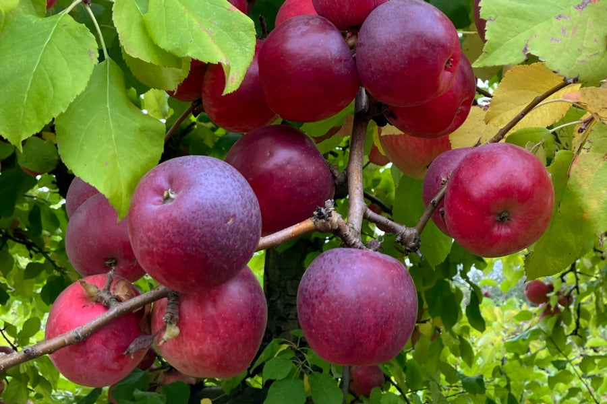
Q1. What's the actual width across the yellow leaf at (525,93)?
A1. 42 millimeters

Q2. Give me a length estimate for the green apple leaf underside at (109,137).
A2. 83 millimeters

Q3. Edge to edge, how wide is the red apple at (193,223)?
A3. 70 millimeters

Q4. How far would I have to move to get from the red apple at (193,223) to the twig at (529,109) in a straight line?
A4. 246 millimeters

